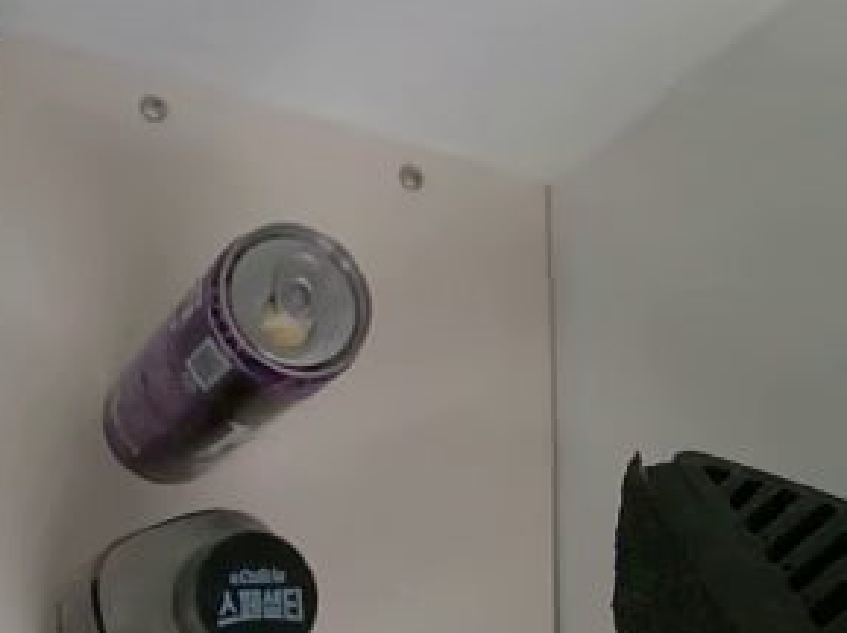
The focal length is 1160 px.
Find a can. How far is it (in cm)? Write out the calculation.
Location: (271, 323)
Edge pixels: (179, 303), (285, 408)
Size in the image = √((285 - 179)² + (408 - 303)²) = 149 px
Physical size ≈ 5.1 cm
Depth = focal length · physical size / size in the image = 1160 · 5.1 / 149 = 39.7 cm
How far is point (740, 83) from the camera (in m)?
0.510
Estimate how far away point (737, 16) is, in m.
0.505
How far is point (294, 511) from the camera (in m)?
0.524
